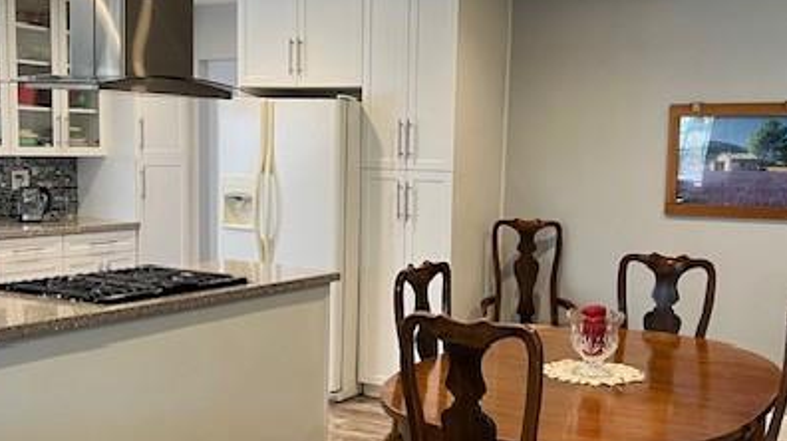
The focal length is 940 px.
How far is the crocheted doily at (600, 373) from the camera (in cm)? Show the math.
Edge pixels: (543, 369), (645, 377)
Real span ≈ 31.3 cm
Span in pixels = sqrt((645 - 543)^2 + (377 - 369)^2) = 102 px
Distance = focal length * real span / span in pixels = 940 * 31.3 / 102 = 288.5 cm
